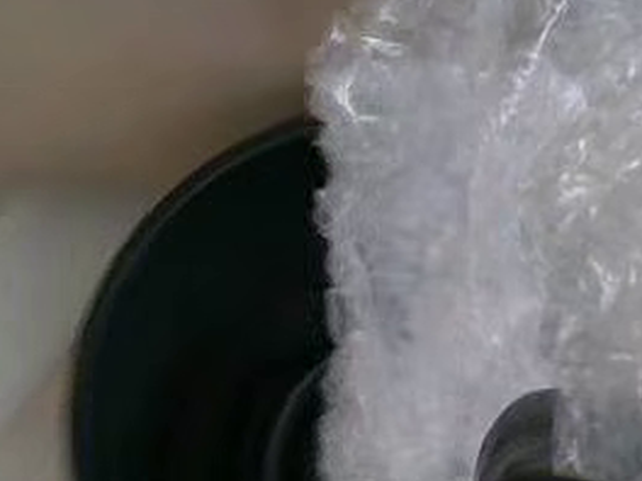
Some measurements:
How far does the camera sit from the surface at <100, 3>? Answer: about 18.0 in
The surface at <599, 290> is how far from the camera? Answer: about 3.5 in
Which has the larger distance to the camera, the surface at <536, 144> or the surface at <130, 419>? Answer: the surface at <130, 419>
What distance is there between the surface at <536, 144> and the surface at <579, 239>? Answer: about 0.6 in
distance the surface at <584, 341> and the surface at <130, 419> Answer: about 15.6 in
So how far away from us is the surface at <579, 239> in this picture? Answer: about 3.7 in
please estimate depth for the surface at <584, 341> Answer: about 3.4 in
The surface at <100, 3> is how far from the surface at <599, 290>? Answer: about 15.8 in
